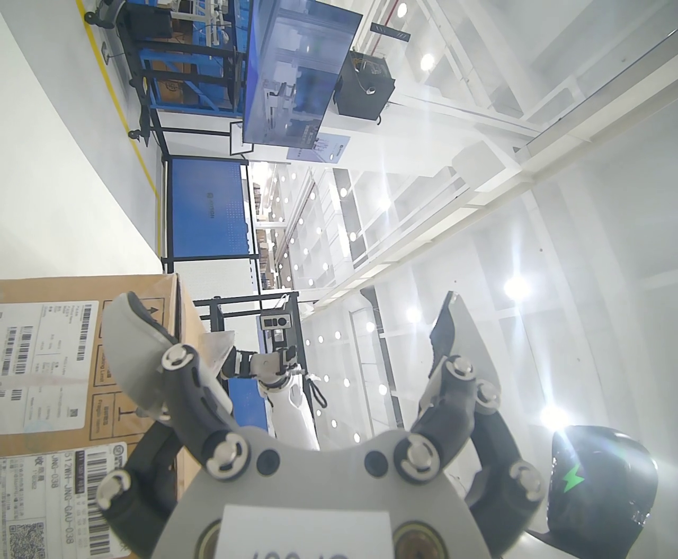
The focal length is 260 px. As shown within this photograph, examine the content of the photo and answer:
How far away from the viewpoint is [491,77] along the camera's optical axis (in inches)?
146.65

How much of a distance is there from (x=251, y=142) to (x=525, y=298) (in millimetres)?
4597

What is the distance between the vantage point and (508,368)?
3.877 m

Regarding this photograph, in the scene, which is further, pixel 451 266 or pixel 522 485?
pixel 451 266

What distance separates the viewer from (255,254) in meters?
3.349

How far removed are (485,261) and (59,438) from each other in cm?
521.0

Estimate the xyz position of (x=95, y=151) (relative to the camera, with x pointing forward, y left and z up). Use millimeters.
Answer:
(1588, 1528, 888)

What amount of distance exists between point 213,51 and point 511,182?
448.3 centimetres

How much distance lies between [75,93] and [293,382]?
2.065 metres

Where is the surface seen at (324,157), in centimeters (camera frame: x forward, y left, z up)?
(379.6, -1.6, 191.3)

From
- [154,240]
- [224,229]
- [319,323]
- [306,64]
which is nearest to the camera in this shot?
[306,64]

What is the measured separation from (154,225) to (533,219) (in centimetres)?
540.9

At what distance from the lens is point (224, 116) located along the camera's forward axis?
2.739 meters

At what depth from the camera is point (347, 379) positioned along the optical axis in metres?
5.991

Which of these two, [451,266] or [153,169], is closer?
[153,169]

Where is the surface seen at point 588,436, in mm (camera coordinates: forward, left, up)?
(471, -548, -316)

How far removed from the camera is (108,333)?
3.14 inches

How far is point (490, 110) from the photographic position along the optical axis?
12.188 ft

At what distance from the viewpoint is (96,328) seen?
186 mm

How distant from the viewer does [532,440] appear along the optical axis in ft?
11.798

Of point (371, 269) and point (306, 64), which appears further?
point (371, 269)

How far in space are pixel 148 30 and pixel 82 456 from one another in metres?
2.790

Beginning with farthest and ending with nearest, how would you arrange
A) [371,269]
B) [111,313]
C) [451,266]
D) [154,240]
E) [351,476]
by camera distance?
[371,269], [451,266], [154,240], [111,313], [351,476]
